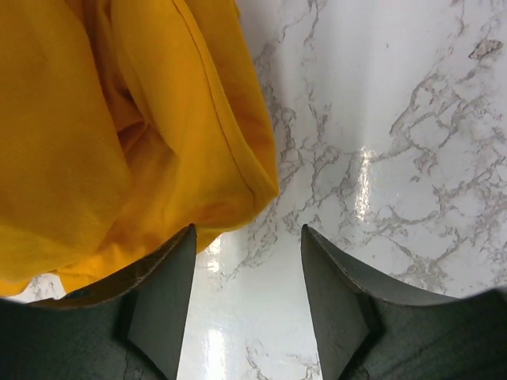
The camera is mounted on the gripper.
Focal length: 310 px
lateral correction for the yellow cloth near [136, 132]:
left
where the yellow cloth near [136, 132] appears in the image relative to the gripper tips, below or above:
above
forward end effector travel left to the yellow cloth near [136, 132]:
53 mm
